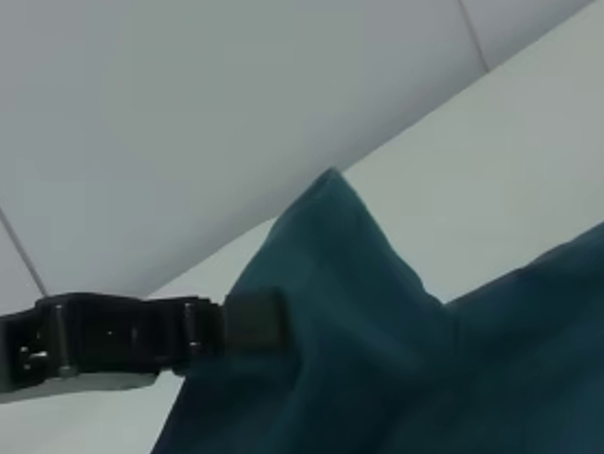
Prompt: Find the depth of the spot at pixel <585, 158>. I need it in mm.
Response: 768 mm.

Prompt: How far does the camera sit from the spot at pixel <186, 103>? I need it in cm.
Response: 90.3 cm.

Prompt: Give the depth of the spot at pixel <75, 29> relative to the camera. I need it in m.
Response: 0.857 m.

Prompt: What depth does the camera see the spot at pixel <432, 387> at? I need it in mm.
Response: 569 mm.

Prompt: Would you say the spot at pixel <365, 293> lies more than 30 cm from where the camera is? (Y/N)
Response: Y.

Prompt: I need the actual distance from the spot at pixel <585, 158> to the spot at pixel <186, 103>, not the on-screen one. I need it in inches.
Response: 11.0 in.

